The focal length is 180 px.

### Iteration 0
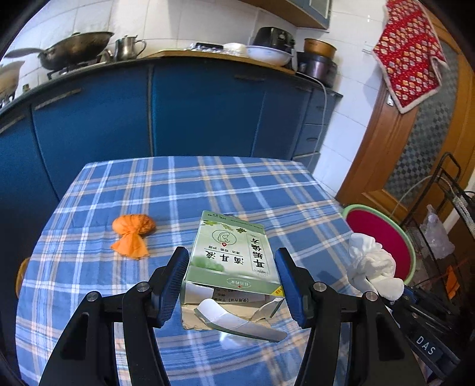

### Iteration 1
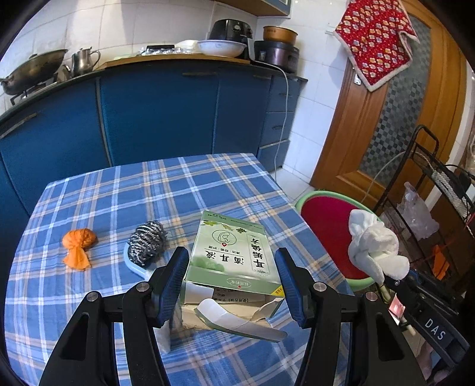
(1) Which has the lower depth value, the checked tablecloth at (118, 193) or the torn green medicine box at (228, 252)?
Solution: torn green medicine box
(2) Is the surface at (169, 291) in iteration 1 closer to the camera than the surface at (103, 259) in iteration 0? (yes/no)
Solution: Yes
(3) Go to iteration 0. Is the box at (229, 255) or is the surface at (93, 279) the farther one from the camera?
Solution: surface at (93, 279)
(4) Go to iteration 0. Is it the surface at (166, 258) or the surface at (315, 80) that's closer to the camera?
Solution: surface at (166, 258)
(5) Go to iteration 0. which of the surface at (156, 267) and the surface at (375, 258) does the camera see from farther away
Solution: surface at (156, 267)
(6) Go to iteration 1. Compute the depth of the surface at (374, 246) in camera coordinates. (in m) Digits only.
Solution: 0.100
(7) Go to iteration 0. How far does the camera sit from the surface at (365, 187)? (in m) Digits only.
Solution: 1.052
